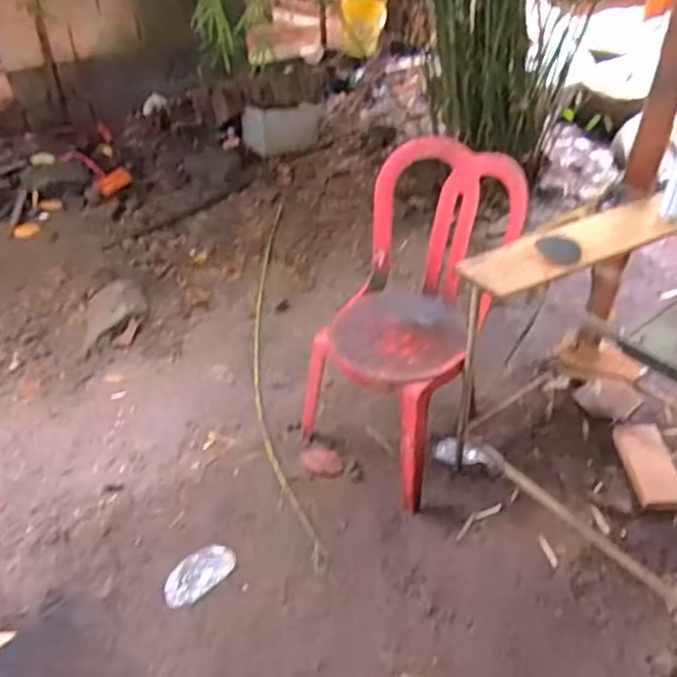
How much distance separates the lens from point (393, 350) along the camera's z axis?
1.839m

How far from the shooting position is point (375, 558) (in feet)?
5.973

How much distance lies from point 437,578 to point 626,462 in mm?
750

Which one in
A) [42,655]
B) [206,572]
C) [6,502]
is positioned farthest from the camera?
[6,502]

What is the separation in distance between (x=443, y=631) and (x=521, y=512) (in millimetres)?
452

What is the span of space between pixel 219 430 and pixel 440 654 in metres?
1.094

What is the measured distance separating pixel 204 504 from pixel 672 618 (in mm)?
1341

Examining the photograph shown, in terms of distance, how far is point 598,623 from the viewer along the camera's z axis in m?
1.622

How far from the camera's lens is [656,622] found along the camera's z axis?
1.636 metres

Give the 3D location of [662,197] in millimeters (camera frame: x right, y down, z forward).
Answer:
(847, -368, 1648)

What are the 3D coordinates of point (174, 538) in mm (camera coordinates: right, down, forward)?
(-491, 598, 1885)

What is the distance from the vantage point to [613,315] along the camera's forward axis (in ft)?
6.907

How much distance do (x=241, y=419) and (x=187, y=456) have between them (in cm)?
24.5

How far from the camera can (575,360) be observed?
6.802 feet

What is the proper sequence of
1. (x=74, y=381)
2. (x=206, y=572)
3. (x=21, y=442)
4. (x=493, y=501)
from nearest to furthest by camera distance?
(x=206, y=572) → (x=493, y=501) → (x=21, y=442) → (x=74, y=381)

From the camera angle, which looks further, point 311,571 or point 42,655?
point 311,571

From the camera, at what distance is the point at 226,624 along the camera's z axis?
1.672m

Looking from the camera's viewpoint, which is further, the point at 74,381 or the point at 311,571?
the point at 74,381

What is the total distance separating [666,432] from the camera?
218.8 cm

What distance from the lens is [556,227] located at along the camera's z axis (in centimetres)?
160.7

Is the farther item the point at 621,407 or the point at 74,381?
the point at 74,381

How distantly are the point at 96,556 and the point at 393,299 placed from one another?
121.3cm

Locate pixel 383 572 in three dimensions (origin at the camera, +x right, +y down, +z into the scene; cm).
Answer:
(12.9, 66.6, 179.0)
